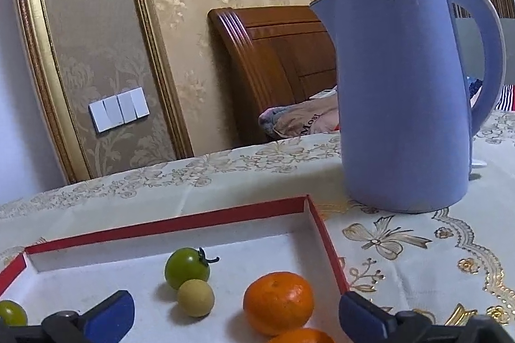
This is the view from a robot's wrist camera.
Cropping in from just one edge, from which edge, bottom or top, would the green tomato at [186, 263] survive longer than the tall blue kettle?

top

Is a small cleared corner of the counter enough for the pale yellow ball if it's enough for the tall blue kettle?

yes

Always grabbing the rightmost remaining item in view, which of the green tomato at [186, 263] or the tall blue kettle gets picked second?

the green tomato

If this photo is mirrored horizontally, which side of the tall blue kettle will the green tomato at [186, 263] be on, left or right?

right

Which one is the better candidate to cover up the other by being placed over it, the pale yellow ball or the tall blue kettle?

the tall blue kettle

